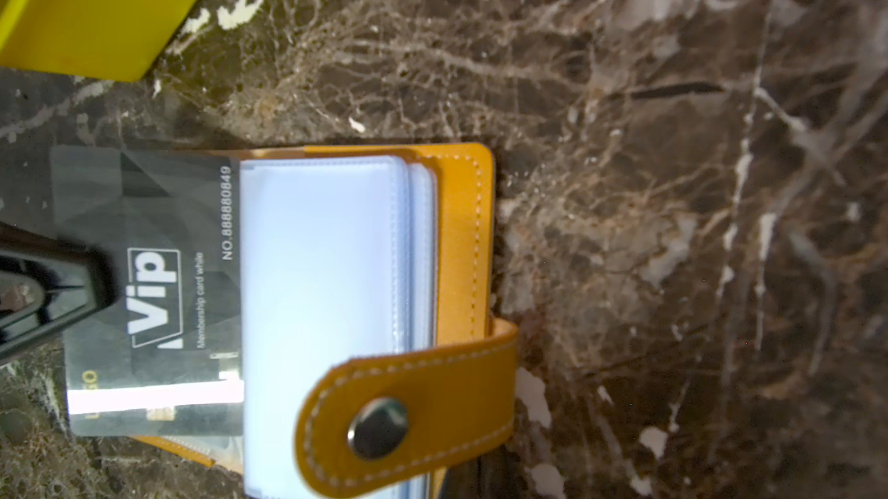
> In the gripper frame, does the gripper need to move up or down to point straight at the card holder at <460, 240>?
up
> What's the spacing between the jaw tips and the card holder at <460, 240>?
roughly 5.0 centimeters
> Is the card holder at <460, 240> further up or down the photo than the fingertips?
up
